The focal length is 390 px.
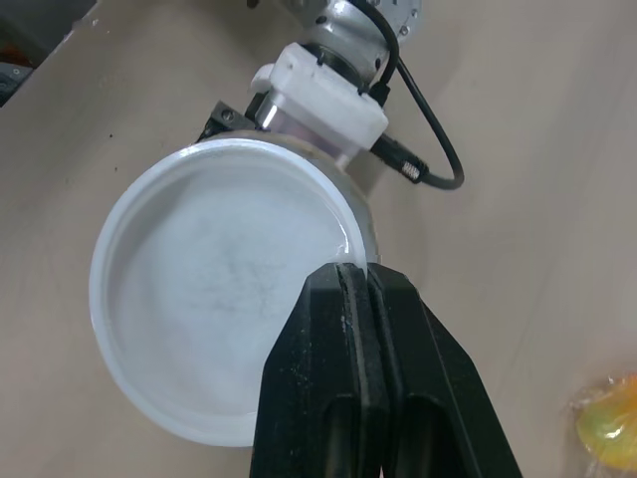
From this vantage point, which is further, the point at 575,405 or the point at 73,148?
the point at 575,405

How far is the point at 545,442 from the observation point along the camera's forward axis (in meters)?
0.329

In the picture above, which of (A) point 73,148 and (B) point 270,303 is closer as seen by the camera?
(B) point 270,303

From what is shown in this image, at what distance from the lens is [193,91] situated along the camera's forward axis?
23.3cm

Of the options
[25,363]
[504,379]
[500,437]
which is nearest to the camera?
[500,437]

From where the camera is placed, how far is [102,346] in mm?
96

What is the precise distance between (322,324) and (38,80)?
22.7cm

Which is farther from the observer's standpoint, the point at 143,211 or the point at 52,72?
the point at 52,72

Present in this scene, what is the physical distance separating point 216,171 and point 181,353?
0.163 feet

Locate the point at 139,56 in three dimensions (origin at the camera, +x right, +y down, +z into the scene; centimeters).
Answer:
(-10.4, -10.7, 22.3)

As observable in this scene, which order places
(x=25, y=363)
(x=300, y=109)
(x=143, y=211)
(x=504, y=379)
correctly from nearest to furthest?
1. (x=143, y=211)
2. (x=300, y=109)
3. (x=25, y=363)
4. (x=504, y=379)

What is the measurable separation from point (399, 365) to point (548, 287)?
33.5cm

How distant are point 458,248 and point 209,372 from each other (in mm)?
240

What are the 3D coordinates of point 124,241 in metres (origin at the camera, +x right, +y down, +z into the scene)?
(-0.051, 0.000, 0.102)

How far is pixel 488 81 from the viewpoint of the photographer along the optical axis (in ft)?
1.047

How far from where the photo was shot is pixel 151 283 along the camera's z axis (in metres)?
0.107

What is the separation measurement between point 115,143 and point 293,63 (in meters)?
0.133

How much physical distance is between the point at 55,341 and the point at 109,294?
5.41 inches

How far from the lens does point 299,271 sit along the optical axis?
10.7 centimetres

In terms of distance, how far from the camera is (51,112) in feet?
0.677

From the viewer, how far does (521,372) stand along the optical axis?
1.056 ft

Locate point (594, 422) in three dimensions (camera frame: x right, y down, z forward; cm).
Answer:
(22.9, 15.1, 32.3)

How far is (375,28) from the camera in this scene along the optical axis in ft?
0.626
